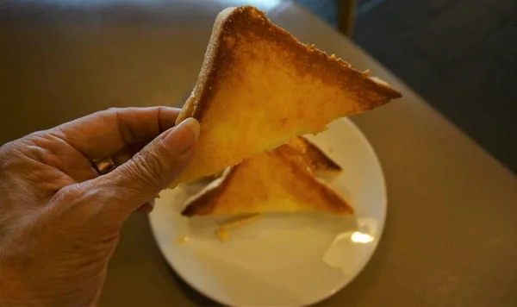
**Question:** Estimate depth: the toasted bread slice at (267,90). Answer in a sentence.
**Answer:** The range from the camera to the toasted bread slice at (267,90) is 37.5 cm.

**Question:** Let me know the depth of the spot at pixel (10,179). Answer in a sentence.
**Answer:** Along the camera's viewing axis, the spot at pixel (10,179) is 39.4 cm out.

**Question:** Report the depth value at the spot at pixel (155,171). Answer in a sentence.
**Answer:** The range from the camera to the spot at pixel (155,171) is 36.7 cm.

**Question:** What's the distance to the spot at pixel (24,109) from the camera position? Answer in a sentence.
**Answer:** The spot at pixel (24,109) sits 54.4 cm from the camera.

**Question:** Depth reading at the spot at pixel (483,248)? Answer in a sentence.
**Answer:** The spot at pixel (483,248) appears at a camera distance of 47.1 cm.

